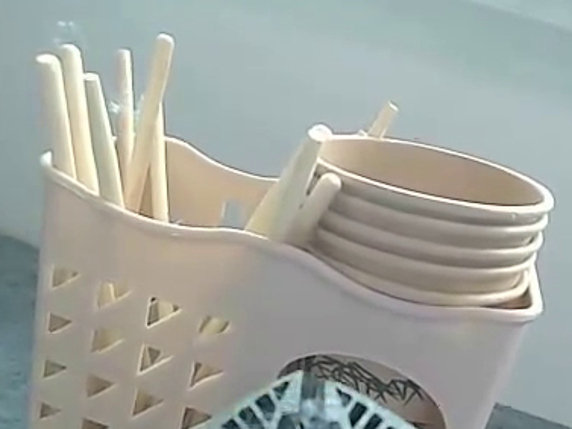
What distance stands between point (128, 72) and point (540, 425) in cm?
35.4

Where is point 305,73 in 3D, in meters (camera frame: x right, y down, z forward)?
(0.013, -0.092, 0.458)

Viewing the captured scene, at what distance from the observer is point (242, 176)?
257mm

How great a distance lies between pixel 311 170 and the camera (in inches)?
6.69

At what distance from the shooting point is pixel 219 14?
18.49 inches

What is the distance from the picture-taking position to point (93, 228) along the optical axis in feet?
0.64

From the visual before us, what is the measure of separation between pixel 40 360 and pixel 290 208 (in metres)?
0.10

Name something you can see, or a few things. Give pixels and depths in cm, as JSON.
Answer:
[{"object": "pale wall", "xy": [539, 64], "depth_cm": 40.7}, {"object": "cups", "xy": [442, 225], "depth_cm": 16.6}, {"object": "basket", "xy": [222, 322], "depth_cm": 19.2}]

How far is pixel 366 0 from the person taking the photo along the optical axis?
43.3cm

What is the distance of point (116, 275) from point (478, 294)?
10.0 centimetres

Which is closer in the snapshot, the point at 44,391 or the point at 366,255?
the point at 366,255

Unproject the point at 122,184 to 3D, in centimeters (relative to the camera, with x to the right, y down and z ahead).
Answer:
(-5.5, -1.0, 24.0)

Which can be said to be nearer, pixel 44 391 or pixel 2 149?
pixel 44 391

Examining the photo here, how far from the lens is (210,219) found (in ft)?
0.86

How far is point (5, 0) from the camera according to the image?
0.52 meters

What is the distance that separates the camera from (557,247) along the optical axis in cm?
42.6

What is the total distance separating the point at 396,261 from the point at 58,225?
96 mm

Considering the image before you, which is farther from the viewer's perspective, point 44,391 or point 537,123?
point 537,123
